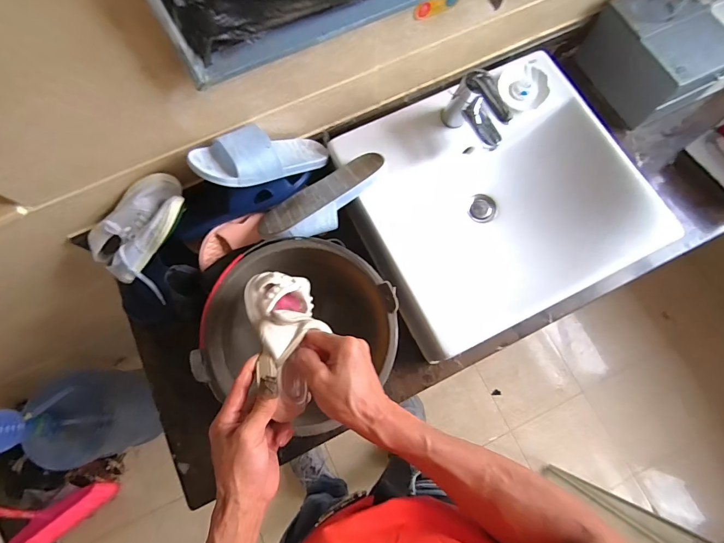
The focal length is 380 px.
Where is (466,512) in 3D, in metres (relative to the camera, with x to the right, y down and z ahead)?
(0.101, 0.235, 0.366)

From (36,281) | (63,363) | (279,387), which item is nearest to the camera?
(279,387)

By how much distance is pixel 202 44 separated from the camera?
44.6cm

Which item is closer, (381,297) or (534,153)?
(381,297)

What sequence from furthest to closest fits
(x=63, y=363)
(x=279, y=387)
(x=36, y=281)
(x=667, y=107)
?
(x=63, y=363) → (x=36, y=281) → (x=667, y=107) → (x=279, y=387)

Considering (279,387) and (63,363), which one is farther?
(63,363)

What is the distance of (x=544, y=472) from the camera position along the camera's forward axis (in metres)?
1.267

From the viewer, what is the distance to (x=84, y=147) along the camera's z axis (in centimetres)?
55.6

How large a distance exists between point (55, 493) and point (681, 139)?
200.6 centimetres

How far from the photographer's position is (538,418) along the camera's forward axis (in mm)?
1281

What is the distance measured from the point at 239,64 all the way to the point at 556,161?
578mm

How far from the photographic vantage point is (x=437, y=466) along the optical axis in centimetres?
36.7

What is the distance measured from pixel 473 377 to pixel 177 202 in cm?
112.3

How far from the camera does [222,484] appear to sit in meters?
0.357

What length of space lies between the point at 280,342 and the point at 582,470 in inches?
52.01

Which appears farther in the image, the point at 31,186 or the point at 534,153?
the point at 534,153

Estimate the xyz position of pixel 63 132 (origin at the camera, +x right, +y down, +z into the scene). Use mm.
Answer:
(-416, -194, 524)

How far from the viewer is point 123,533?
120.7 cm

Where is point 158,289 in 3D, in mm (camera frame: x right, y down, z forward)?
(-381, 34, 701)

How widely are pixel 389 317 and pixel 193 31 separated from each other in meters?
0.429

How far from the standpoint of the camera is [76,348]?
1157 millimetres

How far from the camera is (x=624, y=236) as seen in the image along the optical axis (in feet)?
2.073

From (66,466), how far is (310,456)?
0.642 meters
